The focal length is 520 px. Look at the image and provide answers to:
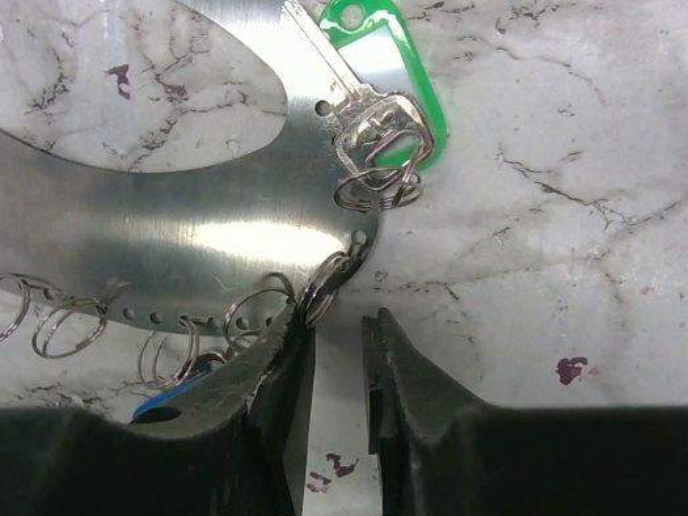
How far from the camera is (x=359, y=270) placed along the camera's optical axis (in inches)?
5.83

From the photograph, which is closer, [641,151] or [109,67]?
[641,151]

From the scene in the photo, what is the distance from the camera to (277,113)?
5.52 inches

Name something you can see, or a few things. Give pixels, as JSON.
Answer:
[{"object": "keyring", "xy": [317, 294]}]

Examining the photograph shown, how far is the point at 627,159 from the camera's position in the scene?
12.6 cm

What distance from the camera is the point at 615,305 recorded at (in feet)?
0.448

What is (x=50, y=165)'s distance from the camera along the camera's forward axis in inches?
6.25

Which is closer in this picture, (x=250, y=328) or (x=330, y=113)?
(x=330, y=113)

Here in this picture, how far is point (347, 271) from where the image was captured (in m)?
0.149

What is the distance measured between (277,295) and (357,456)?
6.0 centimetres

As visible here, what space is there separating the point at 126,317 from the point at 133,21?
0.090 meters

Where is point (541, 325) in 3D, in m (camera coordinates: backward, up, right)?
(-0.142, -0.019, 0.056)

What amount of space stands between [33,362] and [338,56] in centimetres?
14.8

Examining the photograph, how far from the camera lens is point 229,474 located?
0.204 ft

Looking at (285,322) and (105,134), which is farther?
(105,134)

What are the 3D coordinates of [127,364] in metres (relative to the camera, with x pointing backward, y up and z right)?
(-0.175, -0.036, -0.073)

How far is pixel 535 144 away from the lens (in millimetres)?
129

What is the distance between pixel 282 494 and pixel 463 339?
71mm
